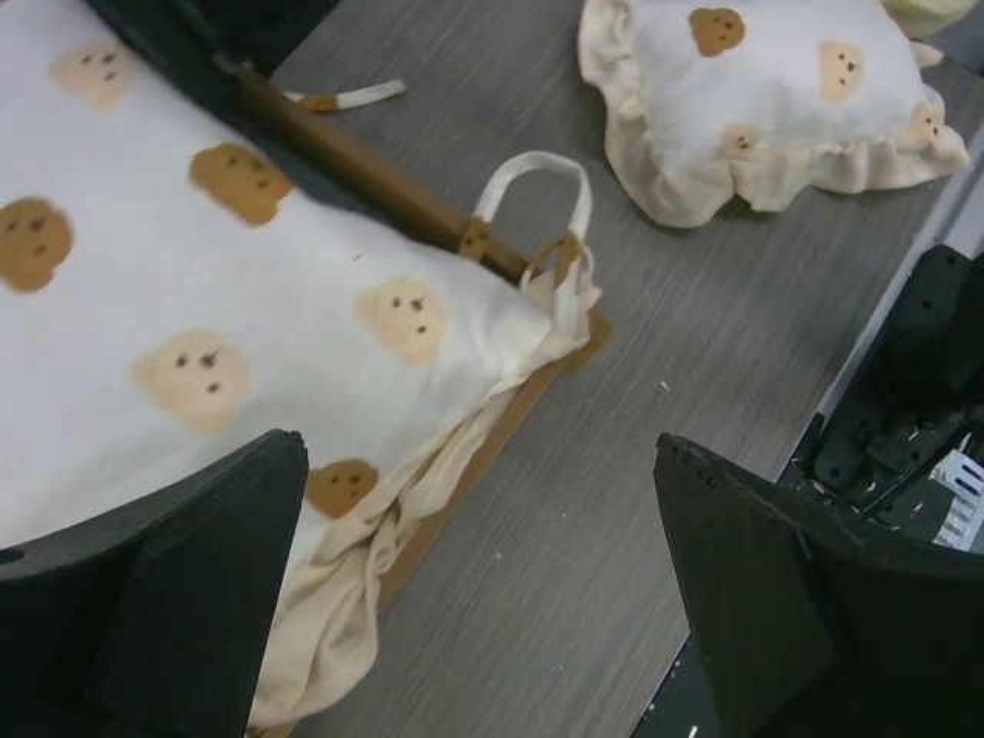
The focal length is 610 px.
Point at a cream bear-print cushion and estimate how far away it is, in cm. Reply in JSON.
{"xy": [757, 100], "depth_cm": 38.8}
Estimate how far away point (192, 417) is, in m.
0.205
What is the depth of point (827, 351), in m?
0.420
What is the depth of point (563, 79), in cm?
45.2
